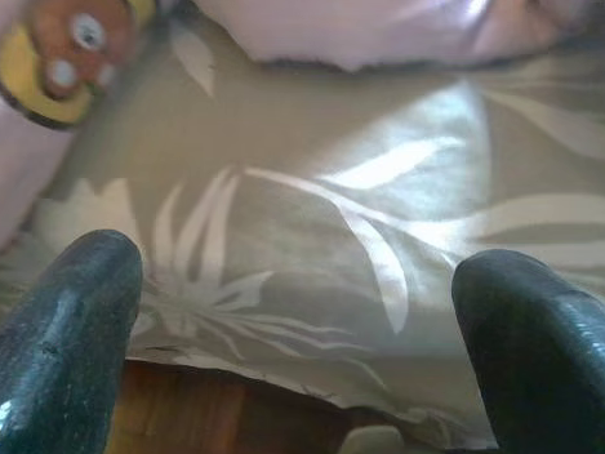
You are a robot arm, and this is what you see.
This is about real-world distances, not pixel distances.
Prompt: The spot at pixel [271, 181] is how far from the spot at pixel [337, 328]?
Response: 80 mm.

Prompt: Distance of the spot at pixel [405, 230] from the lens?
Response: 235 mm.

Prompt: What is the depth value of the spot at pixel [431, 302]?
Response: 239 mm.

